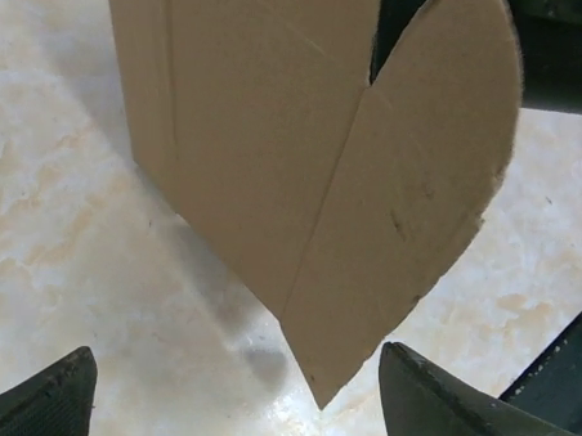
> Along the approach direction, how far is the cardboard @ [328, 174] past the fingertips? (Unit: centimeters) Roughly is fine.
6 centimeters
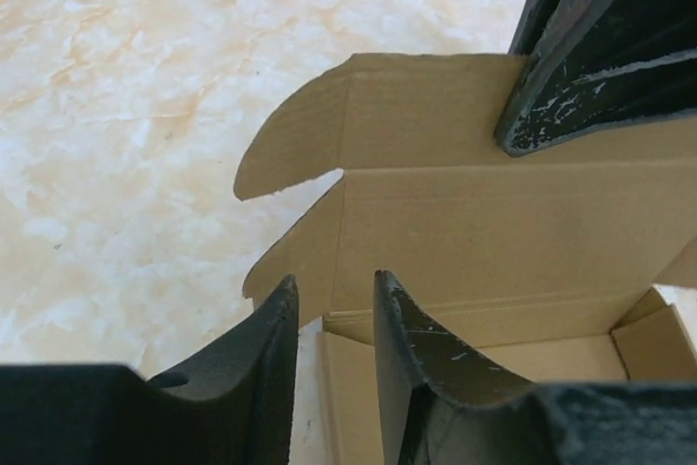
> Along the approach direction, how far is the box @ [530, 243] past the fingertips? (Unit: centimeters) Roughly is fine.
4 centimeters
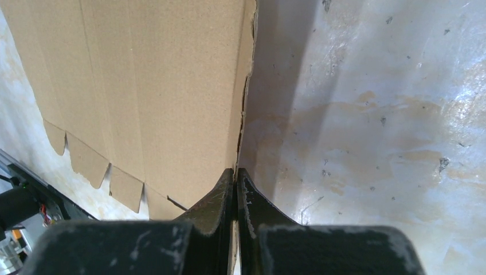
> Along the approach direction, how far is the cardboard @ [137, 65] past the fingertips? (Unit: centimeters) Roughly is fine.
8 centimeters
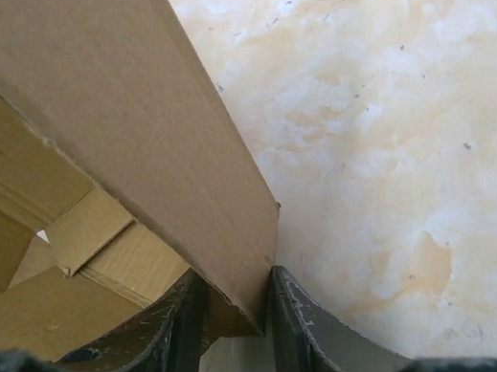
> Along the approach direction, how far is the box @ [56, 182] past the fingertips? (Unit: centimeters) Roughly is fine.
4 centimeters
